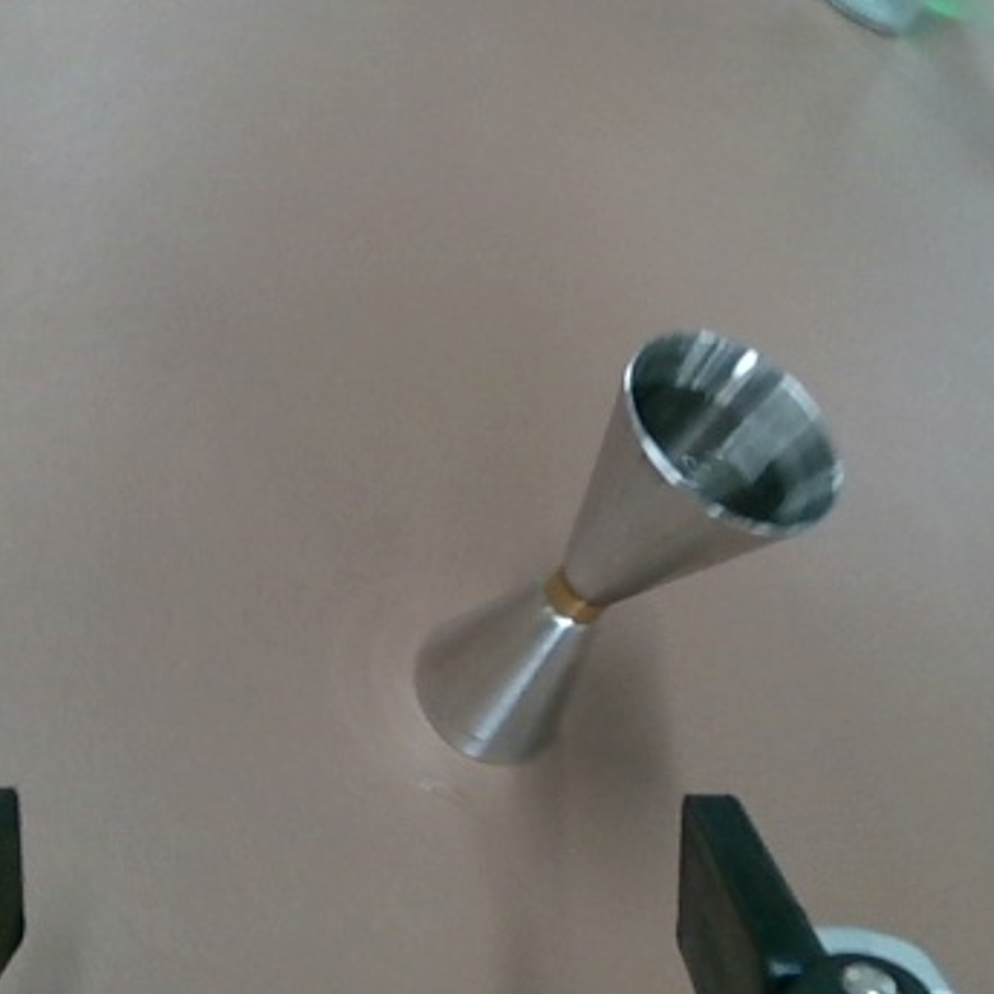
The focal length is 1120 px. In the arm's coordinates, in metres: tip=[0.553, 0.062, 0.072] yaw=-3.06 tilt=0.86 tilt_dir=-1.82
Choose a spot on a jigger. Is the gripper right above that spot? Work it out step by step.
Jigger: at (631, 553)
Going straight down, the gripper lands at: (234, 958)
Gap right in the image ≈ 0.059 m
Gap up in the image ≈ 0.061 m
Image right, in the arm's axes = (cos(yaw), sin(yaw)) = (cos(-3.06), sin(-3.06)) = (-0.997, -0.082)
Image up, in the arm's axes = (-sin(yaw), cos(yaw)) = (0.082, -0.997)
Move = gap right × image right + gap up × image up = 0.059 × (-0.997, -0.082) + 0.061 × (0.082, -0.997) = (-0.054, -0.066) m
New position = tip + move = (0.553, 0.062) + (-0.054, -0.066) = (0.499, -0.004) m
Length of the move = √((-0.054)² + (-0.066)²) = 0.085 m
Lined up (within 0.02 m)? 0.085 ≥ 0.02, so no
